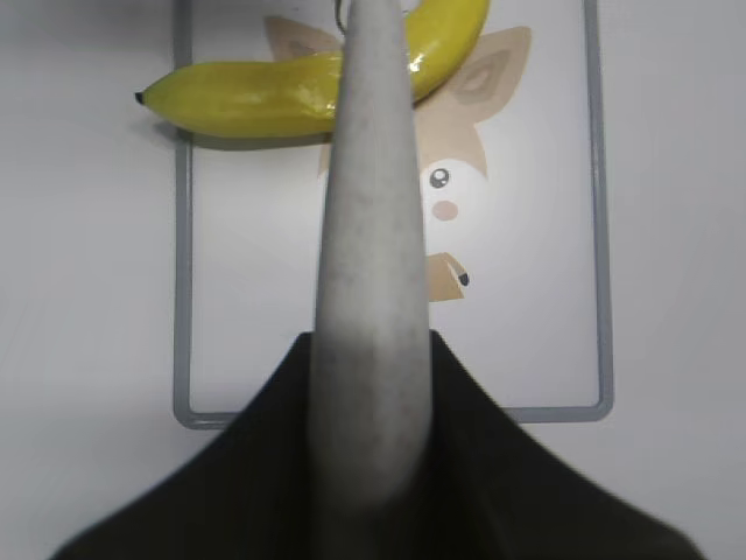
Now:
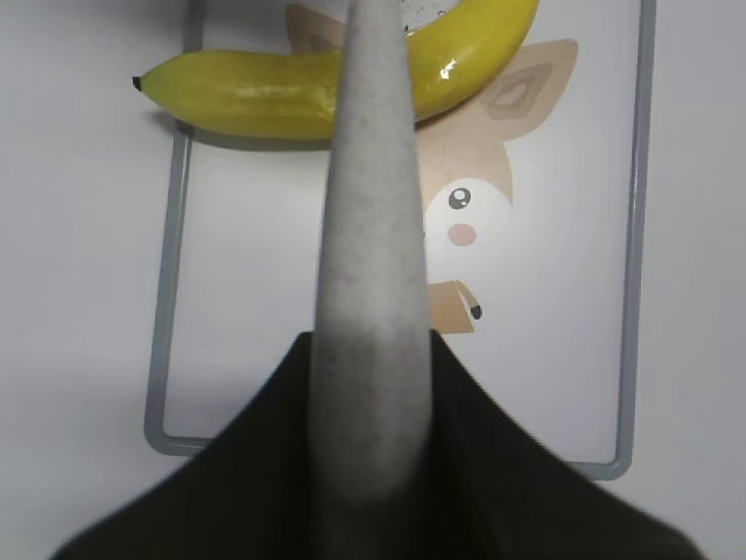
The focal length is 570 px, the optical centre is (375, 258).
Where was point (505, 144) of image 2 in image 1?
[475, 125]
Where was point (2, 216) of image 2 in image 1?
[24, 231]
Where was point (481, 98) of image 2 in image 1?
[450, 86]
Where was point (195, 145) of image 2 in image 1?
[196, 150]
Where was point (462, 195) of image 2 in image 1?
[441, 175]
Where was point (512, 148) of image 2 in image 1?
[482, 129]
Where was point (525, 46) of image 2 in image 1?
[483, 35]
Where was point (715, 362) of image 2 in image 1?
[680, 304]
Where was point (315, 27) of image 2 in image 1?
[293, 35]
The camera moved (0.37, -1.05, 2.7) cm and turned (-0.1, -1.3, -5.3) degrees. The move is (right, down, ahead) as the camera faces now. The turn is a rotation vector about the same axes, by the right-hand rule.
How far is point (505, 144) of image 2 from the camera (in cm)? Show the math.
Match in image 1: (475, 125)
Lens distortion: small
Corrected for the turn = (475, 125) rotated by (0.1, 1.3, 5.3) degrees = (500, 134)
Shift in y = 134 − 144 = -10 px
Pixels from centre = 134 − 258 = -124 px
Depth = (focal length × move down − pixels from centre × move ahead) ÷ shift = (570 × (-1.05) − (-124) × 2.7) ÷ (-10) = (-598.5 − (-334.8)) ÷ (-10) = -263.7 ÷ (-10) = 26.4 cm
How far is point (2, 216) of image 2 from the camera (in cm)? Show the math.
Match in image 1: (24, 231)
Lens distortion: small
Corrected for the turn = (24, 231) rotated by (0.1, 1.3, 5.3) degrees = (45, 199)
Shift in x = 45 − 2 = 43 px
Pixels from centre = 45 − 375 = -330 px
Depth = (focal length × move right − pixels from centre × move ahead) ÷ shift = (570 × 0.37 − (-330) × 2.7) ÷ 43 = (210.9 − (-891)) ÷ 43 = 1101.9 ÷ 43 = 25.6 cm
